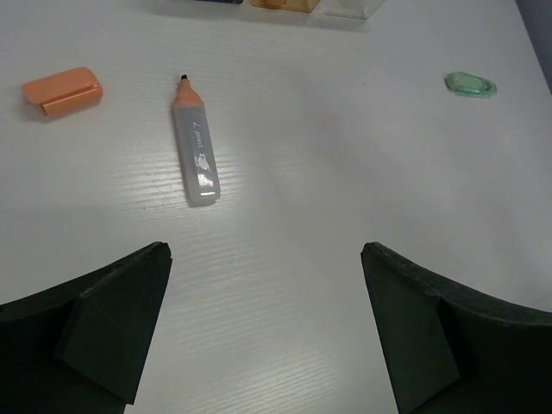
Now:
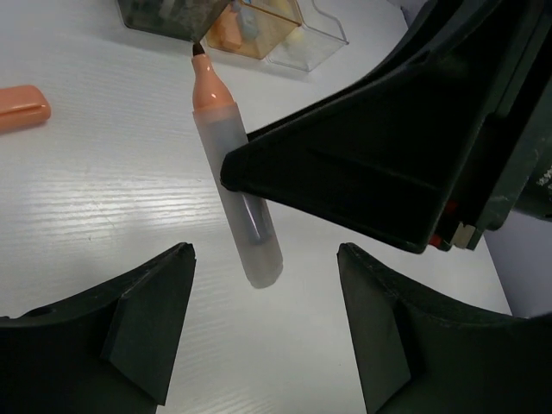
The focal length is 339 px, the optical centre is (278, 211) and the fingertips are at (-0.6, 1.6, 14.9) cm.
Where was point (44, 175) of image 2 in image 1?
[100, 150]
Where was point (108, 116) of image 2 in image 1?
[155, 89]
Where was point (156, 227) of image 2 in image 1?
[205, 195]
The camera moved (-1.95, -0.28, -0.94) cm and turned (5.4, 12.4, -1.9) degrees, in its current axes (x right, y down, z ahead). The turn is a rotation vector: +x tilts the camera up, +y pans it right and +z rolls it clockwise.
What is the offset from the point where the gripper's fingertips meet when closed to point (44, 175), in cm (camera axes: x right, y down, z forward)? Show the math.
Same point in image 1: (100, 150)
Lens distortion: small
With the camera's turn undone = (100, 150) rotated by (-5.4, -12.4, 1.9) degrees = (-2, 168)
Shift in x = -2 − 44 = -46 px
Pixels from centre = -2 − 278 = -280 px
Depth = (focal length × move right − pixels from centre × move ahead) / shift = (339 × (-1.95) − (-280) × (-0.94)) / (-46) = (-661.05 − 263.2) / (-46) = -924.25 / (-46) = 20.1 cm
Right of the camera ≈ -14.1 cm
Down from the camera ≈ -2.2 cm
From the fingertips = (right, down, depth) − fingertips = (-14.1, -2.2, 20.1) − (-0.6, 1.6, 14.9) = (-13.5, -3.8, 5.2) cm
Between the fingers? no
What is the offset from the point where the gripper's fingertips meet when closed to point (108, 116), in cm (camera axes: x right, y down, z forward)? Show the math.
Same point in image 1: (155, 89)
Lens distortion: small
With the camera's turn undone = (155, 89) rotated by (-5.4, -12.4, 1.9) degrees = (73, 108)
Shift in x = 73 − 108 = -35 px
Pixels from centre = 73 − 278 = -205 px
Depth = (focal length × move right − pixels from centre × move ahead) / shift = (339 × (-1.95) − (-205) × (-0.94)) / (-35) = (-661.05 − 192.7) / (-35) = -853.75 / (-35) = 24.4 cm
Right of the camera ≈ -12.4 cm
Down from the camera ≈ -7.0 cm
From the fingertips = (right, down, depth) − fingertips = (-12.4, -7.0, 24.4) − (-0.6, 1.6, 14.9) = (-11.8, -8.6, 9.5) cm
Between the fingers? no
